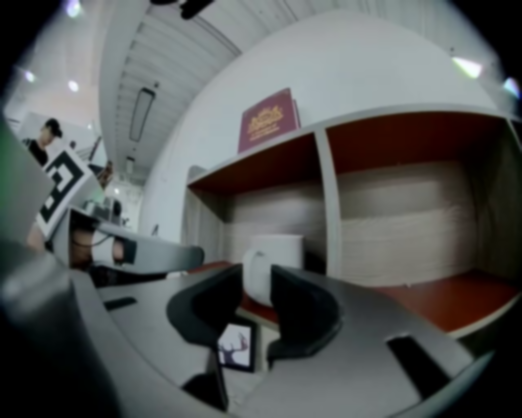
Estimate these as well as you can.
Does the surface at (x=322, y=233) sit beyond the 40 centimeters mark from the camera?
no

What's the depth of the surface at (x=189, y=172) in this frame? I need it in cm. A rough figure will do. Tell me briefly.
29 centimeters from the camera.

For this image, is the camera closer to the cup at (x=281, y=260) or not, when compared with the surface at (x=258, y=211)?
yes

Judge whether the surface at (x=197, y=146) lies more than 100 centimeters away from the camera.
no

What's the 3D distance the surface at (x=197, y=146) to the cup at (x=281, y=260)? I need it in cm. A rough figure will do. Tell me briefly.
Looks like 77 centimeters.

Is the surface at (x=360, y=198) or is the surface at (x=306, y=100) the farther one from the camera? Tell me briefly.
The more distant is the surface at (x=306, y=100).

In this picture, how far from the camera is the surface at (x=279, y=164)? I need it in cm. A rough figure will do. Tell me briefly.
Its depth is about 18 centimeters.

